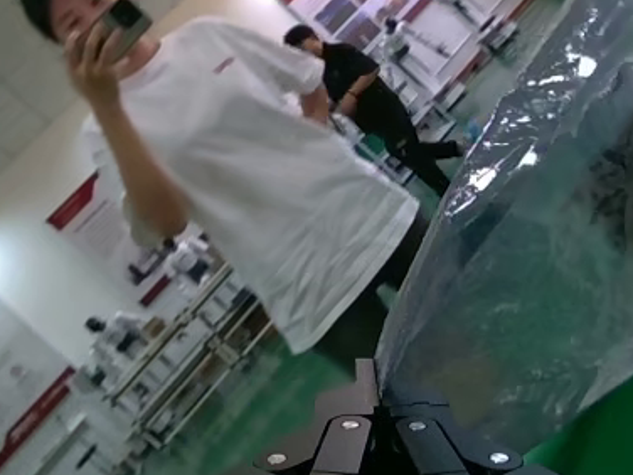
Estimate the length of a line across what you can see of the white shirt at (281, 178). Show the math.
Actual size ≈ 66.4 cm
Edges: (180, 29), (359, 292)
Size in the image = √((359 − 180)² + (292 − 29)²) = 318 px
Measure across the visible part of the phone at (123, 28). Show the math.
Actual size ≈ 7.0 cm
Edges: (106, 11), (136, 41)
Size in the image = √((136 − 106)² + (41 − 11)²) = 42 px
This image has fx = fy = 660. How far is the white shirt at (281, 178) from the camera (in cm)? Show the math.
Depth = focal length × actual size / size in the image = 660 × 66.4 / 318 = 137.8 cm
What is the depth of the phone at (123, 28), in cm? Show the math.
Depth = focal length × actual size / size in the image = 660 × 7.0 / 42 = 110.0 cm
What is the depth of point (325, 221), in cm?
129.3
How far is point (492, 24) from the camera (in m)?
8.60
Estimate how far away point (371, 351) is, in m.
1.32
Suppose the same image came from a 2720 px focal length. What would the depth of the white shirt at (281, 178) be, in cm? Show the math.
Depth = focal length × actual size / size in the image = 2720 × 66.4 / 318 = 567.9 cm
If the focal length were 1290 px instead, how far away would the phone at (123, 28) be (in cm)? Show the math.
Depth = focal length × actual size / size in the image = 1290 × 7.0 / 42 = 215.0 cm
